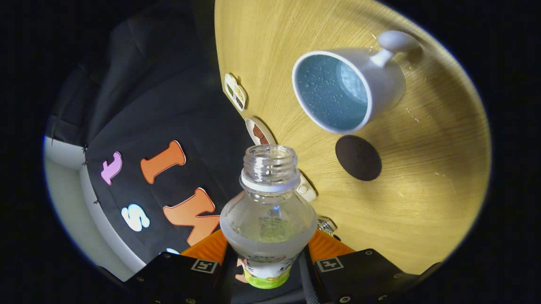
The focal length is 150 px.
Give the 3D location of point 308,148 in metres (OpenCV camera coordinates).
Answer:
(0.089, -0.010, 0.355)

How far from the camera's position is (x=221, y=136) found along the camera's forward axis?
0.717 metres

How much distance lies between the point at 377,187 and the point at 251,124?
47.6 cm

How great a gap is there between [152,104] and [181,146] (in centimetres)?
41.7

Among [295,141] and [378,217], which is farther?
[295,141]

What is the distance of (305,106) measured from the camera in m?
0.147

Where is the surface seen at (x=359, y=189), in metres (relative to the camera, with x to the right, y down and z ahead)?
(0.178, 0.084, 0.261)

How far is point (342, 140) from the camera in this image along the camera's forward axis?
24.2cm

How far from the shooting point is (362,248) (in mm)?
341

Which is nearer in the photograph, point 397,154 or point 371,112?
point 371,112

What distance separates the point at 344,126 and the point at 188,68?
1.061 meters

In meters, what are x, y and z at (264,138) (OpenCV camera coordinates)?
(-0.019, -0.053, 0.529)

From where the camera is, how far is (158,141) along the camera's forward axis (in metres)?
0.658

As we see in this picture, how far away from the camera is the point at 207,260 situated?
0.071 metres

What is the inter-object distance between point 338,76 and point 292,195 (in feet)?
0.533

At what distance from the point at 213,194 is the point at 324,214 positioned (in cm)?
48.4

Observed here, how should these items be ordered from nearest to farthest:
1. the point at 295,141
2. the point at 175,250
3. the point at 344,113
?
1. the point at 344,113
2. the point at 295,141
3. the point at 175,250

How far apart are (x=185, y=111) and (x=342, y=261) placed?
0.888m

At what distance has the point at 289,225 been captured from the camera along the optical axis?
82mm

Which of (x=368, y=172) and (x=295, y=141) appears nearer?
(x=368, y=172)

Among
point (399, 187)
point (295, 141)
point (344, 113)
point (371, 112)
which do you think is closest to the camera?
point (371, 112)

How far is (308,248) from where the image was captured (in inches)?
3.49

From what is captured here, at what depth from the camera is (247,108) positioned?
1.746 ft
